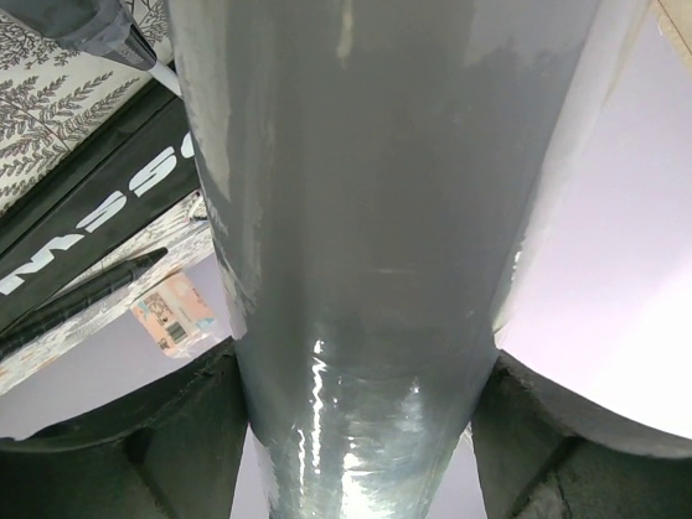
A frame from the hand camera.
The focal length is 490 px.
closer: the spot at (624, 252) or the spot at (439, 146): the spot at (439, 146)
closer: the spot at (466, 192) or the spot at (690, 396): the spot at (466, 192)
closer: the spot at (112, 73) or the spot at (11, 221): the spot at (112, 73)
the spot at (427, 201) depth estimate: 6.5 cm
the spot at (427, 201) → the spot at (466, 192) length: 0.6 cm
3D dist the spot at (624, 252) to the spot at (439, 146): 68.5 cm
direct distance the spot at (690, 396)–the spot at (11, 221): 84.5 cm
